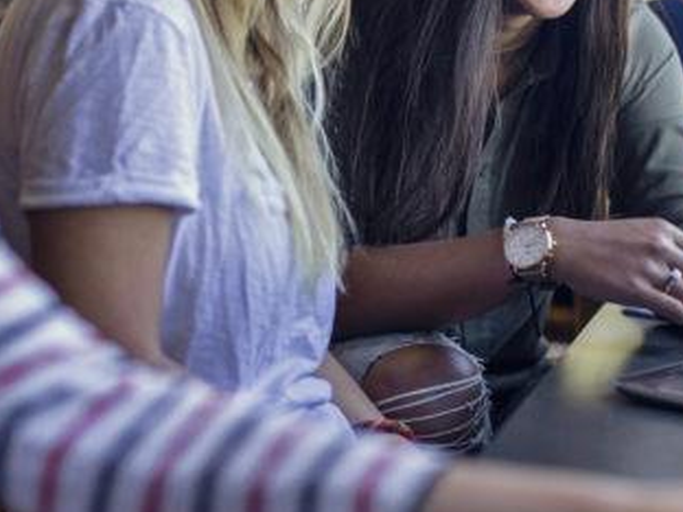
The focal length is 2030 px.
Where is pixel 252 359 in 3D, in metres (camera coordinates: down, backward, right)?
(0.10, -1.87, -0.08)

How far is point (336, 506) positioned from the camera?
1051 mm

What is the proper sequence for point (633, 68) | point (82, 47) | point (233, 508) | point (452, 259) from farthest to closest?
1. point (633, 68)
2. point (452, 259)
3. point (82, 47)
4. point (233, 508)

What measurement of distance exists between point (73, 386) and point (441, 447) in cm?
135

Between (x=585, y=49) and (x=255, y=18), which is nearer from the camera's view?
(x=255, y=18)

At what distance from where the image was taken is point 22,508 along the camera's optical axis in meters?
1.13

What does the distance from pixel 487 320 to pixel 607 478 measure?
4.07 feet

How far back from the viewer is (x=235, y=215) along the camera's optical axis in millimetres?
1826

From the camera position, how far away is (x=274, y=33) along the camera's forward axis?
6.61 ft

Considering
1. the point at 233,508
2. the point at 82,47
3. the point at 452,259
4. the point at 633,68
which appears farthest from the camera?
the point at 633,68

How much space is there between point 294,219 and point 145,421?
2.63ft

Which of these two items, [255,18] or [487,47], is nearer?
[255,18]

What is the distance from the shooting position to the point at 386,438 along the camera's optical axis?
2.04m

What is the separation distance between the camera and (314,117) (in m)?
2.07

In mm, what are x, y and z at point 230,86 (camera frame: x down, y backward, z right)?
(-153, -1830, -100)

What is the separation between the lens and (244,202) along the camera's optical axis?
183 cm

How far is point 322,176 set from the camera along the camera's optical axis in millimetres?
2019

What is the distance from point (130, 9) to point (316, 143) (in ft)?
1.41

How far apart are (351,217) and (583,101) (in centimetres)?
47

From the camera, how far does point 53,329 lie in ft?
3.78

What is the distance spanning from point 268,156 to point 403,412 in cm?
61

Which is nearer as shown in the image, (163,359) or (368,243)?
(163,359)

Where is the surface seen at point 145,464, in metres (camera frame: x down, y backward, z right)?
(0.11, -1.08, -0.10)
